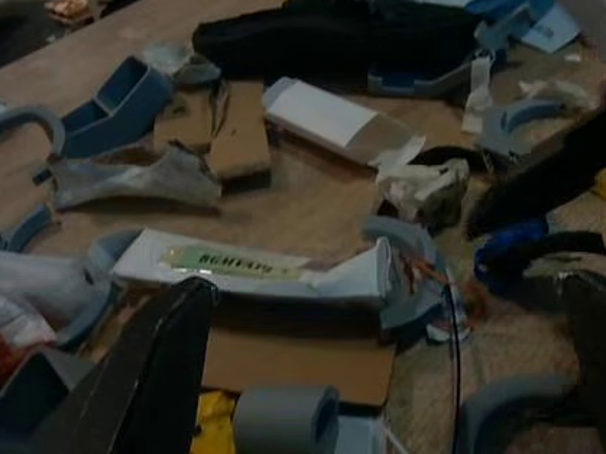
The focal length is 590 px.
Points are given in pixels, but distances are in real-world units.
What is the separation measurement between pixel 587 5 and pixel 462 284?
0.448ft

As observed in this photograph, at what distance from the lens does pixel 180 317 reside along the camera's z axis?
0.294 feet

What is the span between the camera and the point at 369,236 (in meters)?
0.270

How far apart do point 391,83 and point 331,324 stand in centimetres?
19.9

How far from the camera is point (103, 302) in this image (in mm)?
284

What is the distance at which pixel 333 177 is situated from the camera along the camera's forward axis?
33.3cm

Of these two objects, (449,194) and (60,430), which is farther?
(449,194)

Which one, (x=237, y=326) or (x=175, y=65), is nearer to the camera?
(x=237, y=326)

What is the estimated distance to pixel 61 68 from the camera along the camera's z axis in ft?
1.794

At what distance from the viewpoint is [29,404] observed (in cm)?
23.5

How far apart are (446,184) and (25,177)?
291mm

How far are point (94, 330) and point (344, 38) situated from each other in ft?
0.775

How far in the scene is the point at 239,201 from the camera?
33.3cm

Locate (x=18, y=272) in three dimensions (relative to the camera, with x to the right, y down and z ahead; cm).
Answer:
(-13.4, 2.1, 28.3)

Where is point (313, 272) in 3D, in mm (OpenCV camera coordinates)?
(4, 19, 244)

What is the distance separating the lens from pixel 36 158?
16.65 inches

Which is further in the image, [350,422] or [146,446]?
[350,422]
